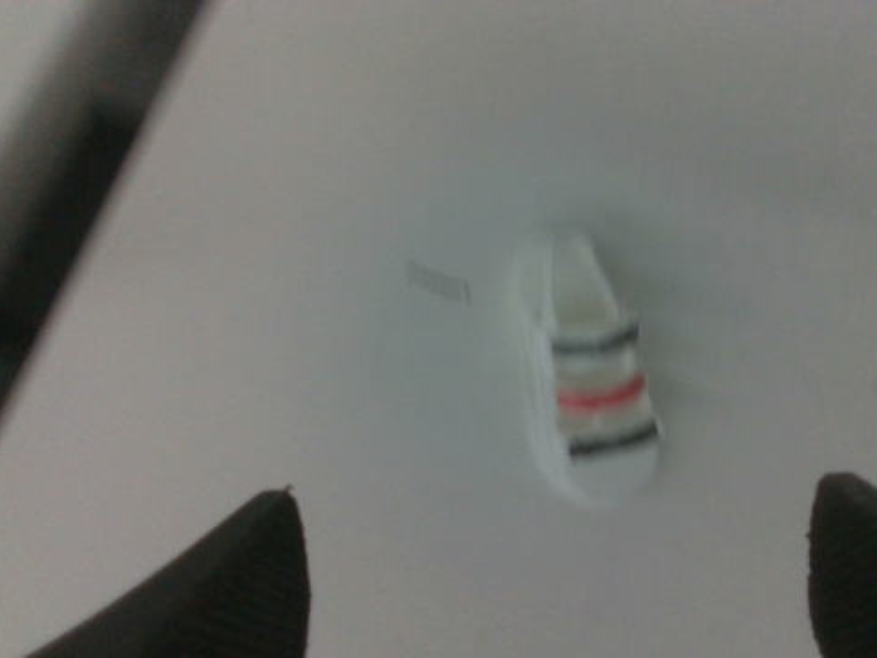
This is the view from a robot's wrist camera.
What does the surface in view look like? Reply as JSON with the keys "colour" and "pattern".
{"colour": "pale grey or white", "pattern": "plain"}
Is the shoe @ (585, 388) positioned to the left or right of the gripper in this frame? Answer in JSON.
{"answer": "right"}
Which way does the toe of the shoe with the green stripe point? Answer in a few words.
No green stripe; its stripes are dark and red
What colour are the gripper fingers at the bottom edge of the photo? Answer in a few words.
Black or very dark
